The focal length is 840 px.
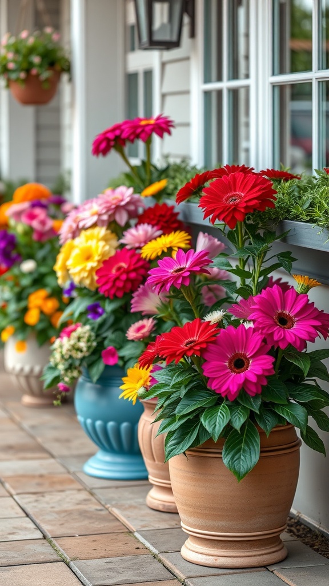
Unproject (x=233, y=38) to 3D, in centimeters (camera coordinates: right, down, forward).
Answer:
(30, -109, 363)

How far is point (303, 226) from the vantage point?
257cm

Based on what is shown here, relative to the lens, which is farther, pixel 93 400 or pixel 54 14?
pixel 54 14

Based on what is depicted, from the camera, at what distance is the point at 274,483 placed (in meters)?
2.46

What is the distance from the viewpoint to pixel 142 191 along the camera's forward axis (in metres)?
3.62

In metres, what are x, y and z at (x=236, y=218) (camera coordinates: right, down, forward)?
(0.21, -0.22, 2.47)

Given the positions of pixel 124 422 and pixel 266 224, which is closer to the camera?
pixel 266 224

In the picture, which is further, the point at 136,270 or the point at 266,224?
the point at 136,270

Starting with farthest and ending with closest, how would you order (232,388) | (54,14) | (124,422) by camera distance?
(54,14) → (124,422) → (232,388)

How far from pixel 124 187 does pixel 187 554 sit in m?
1.52

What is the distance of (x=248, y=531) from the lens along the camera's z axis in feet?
8.14

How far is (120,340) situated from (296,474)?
1053mm

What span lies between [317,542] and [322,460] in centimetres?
26

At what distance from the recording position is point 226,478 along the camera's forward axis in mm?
2441

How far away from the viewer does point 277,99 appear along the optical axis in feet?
11.1

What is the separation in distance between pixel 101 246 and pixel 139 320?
12.9 inches

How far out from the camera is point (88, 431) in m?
3.52

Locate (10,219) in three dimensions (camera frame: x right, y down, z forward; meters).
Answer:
(-0.88, -0.42, 4.84)

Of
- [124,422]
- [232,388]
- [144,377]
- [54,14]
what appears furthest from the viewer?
[54,14]

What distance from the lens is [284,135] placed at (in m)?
4.61

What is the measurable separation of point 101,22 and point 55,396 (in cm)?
213

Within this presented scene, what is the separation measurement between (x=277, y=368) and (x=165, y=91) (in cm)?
232

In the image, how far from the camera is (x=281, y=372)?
2535 mm
